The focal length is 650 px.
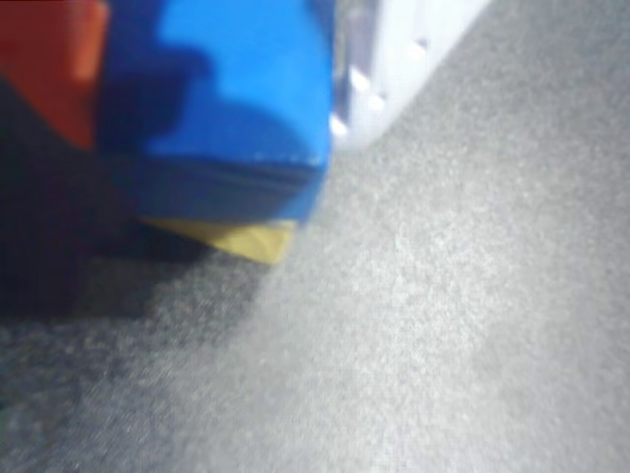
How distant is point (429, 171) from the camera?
96 millimetres

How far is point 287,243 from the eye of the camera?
91 mm

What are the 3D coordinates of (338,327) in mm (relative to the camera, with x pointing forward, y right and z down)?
(89, 0, 13)

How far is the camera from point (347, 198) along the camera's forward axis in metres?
0.09

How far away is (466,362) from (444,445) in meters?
0.01

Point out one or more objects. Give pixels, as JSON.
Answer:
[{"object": "blue cube", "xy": [246, 79]}, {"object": "yellow cube", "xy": [250, 236]}]

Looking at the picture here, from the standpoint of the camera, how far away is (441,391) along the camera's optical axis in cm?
8.9

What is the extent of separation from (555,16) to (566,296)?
47 millimetres

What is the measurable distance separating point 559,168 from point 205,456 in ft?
0.22

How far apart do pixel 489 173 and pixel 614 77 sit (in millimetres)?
30

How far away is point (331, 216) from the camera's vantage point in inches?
3.63

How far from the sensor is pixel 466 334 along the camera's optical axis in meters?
0.09

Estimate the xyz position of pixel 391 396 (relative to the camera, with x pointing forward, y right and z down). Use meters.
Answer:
(0.088, 0.007, 0.022)

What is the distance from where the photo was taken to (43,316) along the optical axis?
84 millimetres

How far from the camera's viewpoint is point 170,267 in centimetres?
8.8
